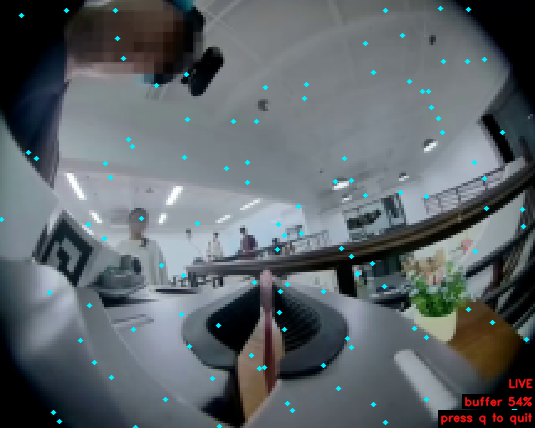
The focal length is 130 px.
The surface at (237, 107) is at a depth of 1.8 meters.
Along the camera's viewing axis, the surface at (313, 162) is 3.5 meters out.
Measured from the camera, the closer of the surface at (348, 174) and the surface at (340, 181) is the surface at (340, 181).
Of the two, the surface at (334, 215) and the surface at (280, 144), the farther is the surface at (334, 215).
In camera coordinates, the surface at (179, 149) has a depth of 1.5 meters.
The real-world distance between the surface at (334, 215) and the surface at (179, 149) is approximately 6.6 meters.
